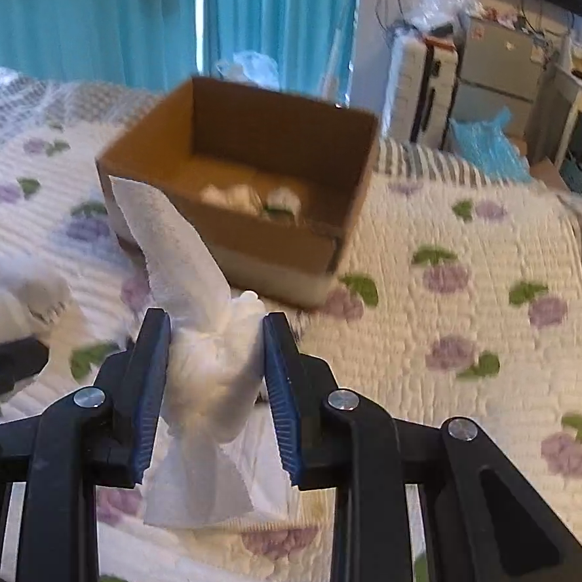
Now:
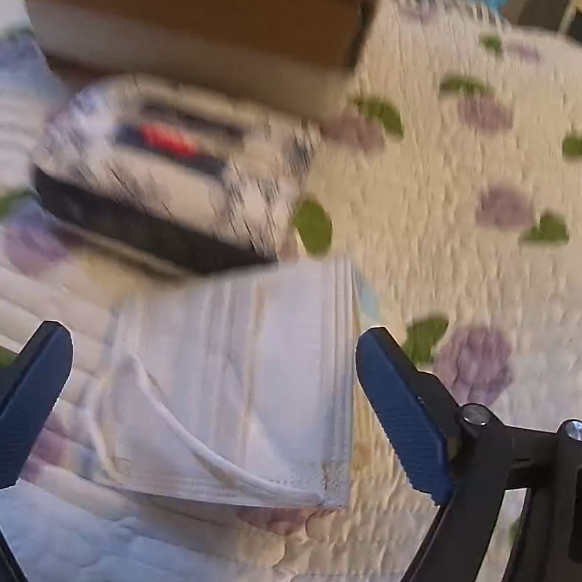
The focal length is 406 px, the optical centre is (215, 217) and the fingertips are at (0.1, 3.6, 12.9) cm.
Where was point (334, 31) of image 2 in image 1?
[319, 255]
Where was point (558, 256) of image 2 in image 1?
[484, 386]
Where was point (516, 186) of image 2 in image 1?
[463, 334]
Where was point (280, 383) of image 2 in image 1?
[270, 465]
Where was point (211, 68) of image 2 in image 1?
[238, 270]
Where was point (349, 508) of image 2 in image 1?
[314, 546]
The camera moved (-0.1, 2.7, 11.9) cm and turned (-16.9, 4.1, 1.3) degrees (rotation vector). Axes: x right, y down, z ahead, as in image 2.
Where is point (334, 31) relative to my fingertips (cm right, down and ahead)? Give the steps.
Match in image 1: (319, 255)
Lens distortion: too large to triangulate
Depth ≈ 17.1 cm
Right of the camera ≈ 5.6 cm
Down from the camera ≈ -8.8 cm
Offset = (right, down, depth) - fingertips = (5.6, -8.8, 17.1) - (0.1, 3.6, 12.9) = (5.5, -12.4, 4.2) cm
Would the fingertips close on that exact spot? no
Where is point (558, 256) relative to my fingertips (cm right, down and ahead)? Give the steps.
Match in image 1: (484, 386)
Lens distortion: too large to triangulate
Depth ≈ 17.4 cm
Right of the camera ≈ 20.2 cm
Down from the camera ≈ 2.3 cm
Offset = (right, down, depth) - fingertips = (20.2, 2.3, 17.4) - (0.1, 3.6, 12.9) = (20.1, -1.3, 4.5) cm
Would the fingertips close on that exact spot? no
